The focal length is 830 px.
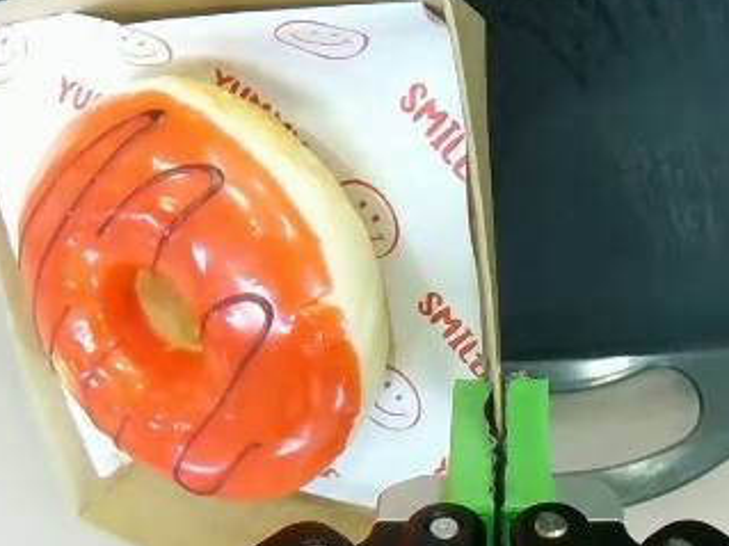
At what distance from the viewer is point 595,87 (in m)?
0.20

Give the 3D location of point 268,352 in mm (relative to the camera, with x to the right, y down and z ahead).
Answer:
(-17, 14, 148)

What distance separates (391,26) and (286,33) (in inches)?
0.74

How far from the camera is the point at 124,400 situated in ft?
0.54

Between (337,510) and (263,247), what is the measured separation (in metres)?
0.08

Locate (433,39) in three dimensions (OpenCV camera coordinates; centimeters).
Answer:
(1.1, -3.9, 13.5)

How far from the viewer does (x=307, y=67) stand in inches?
5.60

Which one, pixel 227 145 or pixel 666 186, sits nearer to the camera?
pixel 227 145

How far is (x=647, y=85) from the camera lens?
0.20 meters

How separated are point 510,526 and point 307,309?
2.08 inches

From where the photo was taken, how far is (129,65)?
0.493 ft

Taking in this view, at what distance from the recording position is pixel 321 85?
14.3cm

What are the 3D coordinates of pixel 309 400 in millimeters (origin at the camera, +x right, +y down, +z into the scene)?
(-10, 23, 150)

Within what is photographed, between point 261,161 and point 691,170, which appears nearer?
point 261,161

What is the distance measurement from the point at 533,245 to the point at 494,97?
0.04 metres

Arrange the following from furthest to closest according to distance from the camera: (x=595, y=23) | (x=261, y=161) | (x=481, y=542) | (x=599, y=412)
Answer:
(x=599, y=412)
(x=595, y=23)
(x=261, y=161)
(x=481, y=542)

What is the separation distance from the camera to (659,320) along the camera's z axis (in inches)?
9.18

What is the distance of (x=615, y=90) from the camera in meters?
0.20

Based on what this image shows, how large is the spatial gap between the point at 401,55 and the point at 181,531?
0.451 feet

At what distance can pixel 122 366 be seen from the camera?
0.16m

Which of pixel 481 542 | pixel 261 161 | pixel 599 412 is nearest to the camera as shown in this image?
pixel 481 542

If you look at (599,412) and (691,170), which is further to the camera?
(599,412)

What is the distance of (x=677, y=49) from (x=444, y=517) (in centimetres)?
13.6
